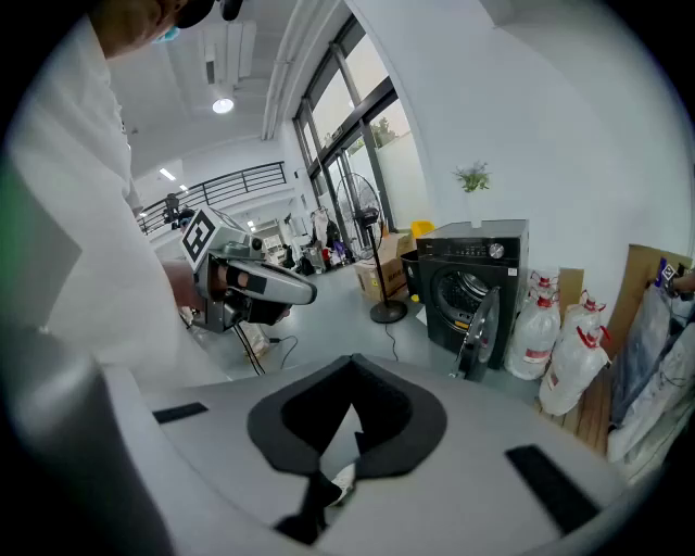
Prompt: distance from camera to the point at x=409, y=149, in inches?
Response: approx. 65.4 inches

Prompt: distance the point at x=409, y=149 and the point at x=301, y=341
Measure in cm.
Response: approx. 260.0 centimeters

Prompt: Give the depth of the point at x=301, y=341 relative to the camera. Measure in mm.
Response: approx. 1677 millimeters

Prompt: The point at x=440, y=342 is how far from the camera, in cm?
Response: approx. 112.6 centimeters

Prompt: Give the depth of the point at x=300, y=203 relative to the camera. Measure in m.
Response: approx. 4.459 meters

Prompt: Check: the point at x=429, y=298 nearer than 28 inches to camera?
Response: no

